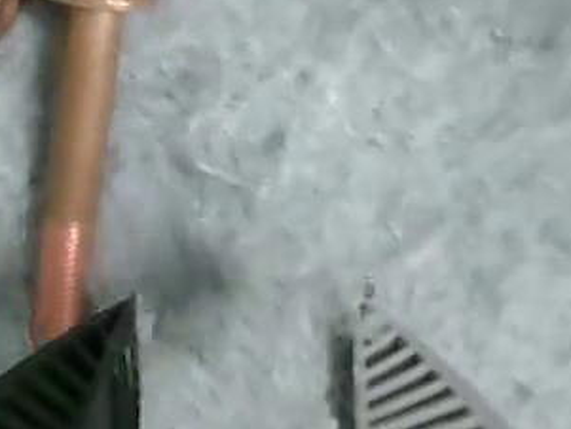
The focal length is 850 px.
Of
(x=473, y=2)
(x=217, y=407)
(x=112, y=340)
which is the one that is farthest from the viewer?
(x=217, y=407)

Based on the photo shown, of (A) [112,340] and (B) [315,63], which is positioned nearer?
(A) [112,340]

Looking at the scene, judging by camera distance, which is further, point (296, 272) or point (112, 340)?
point (296, 272)

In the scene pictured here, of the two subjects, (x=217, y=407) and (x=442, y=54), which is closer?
(x=442, y=54)

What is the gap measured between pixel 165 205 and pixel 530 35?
69mm

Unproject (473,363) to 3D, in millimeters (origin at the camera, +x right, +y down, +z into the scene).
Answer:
(35, 28, 168)

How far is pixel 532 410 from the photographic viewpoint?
17.2cm

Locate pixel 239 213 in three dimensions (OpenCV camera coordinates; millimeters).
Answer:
(-8, 0, 156)

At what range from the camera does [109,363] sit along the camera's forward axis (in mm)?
115

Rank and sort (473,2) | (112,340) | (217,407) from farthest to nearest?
(217,407)
(473,2)
(112,340)

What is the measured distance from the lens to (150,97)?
149 millimetres

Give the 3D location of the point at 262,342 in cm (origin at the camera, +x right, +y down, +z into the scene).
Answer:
(-0.4, 2.5, 16.5)

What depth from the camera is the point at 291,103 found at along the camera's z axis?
15.0 cm

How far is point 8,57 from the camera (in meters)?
0.145

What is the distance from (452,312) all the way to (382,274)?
0.015 m

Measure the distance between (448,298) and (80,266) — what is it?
0.068 meters

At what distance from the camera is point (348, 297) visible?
6.40 inches

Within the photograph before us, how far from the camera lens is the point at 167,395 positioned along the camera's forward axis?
6.65 inches

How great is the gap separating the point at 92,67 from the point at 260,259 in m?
0.047

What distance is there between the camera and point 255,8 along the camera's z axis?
144mm

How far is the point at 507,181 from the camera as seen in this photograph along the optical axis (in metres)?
0.156
